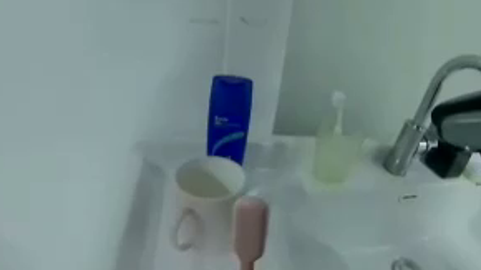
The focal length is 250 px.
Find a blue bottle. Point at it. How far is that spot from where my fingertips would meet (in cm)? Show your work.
Where the fingertips would meet: at (258, 266), depth ≈ 11.0 cm
Blue bottle: at (229, 116), depth ≈ 31.6 cm
Forward = object depth − fingertip depth = 31.6 − 11.0 = 20.6 cm
Right of the fingertips ≈ -2.3 cm
Down from the fingertips ≈ -9.9 cm
Straight-line distance = √(forward² + right² + down²) = √(20.6² + (-2.3)² + (-9.9)²) = 23.0 cm
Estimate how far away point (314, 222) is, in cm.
40.7
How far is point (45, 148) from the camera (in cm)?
42.3
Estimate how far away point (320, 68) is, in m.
0.54
